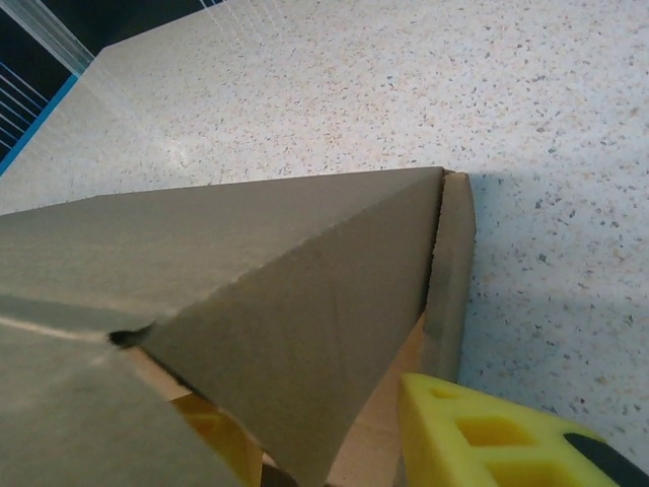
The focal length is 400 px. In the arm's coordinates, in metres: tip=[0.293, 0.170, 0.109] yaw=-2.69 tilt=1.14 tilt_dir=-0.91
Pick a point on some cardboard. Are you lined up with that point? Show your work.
Cardboard: at (282, 289)
Going straight down, the gripper lands at: (331, 395)
Error right in the picture ≈ 0.007 m, after correcting for the viewing angle (in raw pixels, the point is left of the landing spot)
Error up in the picture ≈ 0.009 m
Picture right, in the arm's axes = (cos(yaw), sin(yaw)) = (cos(-2.69), sin(-2.69)) = (-0.900, -0.436)
Picture up, in the arm's axes = (-sin(yaw), cos(yaw)) = (0.436, -0.900)
Move = error right * picture right + error up * picture up = 0.007 * (-0.900, -0.436) + 0.009 * (0.436, -0.900) = (-0.002, -0.011) m
New position = tip + move = (0.293, 0.170) + (-0.002, -0.011) = (0.291, 0.159) m
Length of the move = sqrt((-0.002)^2 + (-0.011)^2) = 0.011 m
Lined up (within 0.02 m)? 0.011 < 0.02, so yes
